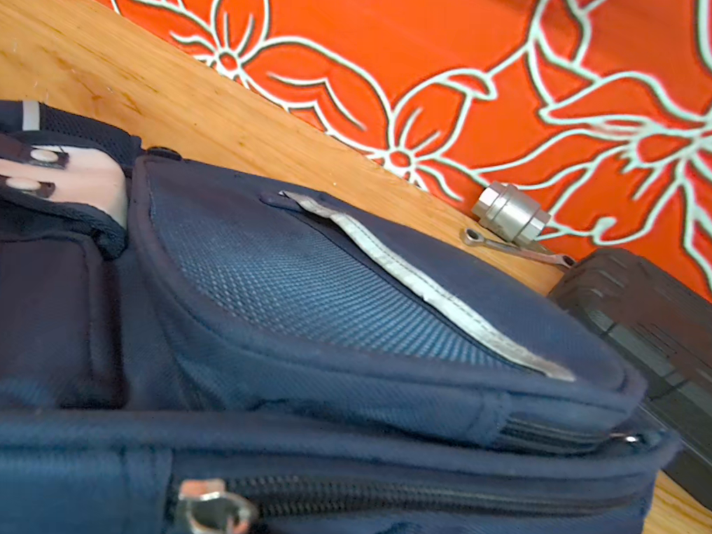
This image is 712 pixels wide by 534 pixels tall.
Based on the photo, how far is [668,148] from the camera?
528mm

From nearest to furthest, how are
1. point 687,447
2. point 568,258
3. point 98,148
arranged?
point 98,148, point 687,447, point 568,258

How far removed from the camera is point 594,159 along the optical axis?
0.545 metres

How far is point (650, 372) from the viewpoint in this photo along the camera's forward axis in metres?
0.402

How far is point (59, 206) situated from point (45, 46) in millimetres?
367

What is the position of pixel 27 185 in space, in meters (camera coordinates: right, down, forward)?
(-0.131, -0.031, 0.163)

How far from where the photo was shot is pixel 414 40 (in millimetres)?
513

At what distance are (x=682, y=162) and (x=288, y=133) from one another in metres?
0.367

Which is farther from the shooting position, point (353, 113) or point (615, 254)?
point (353, 113)

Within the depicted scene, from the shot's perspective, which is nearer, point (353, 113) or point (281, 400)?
point (281, 400)

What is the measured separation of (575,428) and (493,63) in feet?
1.477

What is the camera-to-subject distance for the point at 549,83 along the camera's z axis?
1.690 feet

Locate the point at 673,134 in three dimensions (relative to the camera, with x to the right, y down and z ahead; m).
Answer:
(0.272, -0.112, 0.520)

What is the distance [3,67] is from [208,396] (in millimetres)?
440

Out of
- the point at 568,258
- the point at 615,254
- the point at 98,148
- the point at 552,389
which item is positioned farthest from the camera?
the point at 568,258

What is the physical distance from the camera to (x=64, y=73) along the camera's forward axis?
40.2 centimetres

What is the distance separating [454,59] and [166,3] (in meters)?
0.333

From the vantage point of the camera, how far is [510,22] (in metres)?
0.492

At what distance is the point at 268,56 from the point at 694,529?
21.41 inches

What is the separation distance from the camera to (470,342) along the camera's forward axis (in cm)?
13.2

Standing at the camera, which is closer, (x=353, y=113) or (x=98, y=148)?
(x=98, y=148)

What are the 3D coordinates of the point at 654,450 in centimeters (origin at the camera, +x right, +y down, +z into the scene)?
(7.2, 4.4, 14.4)

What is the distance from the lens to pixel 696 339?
1.442 ft
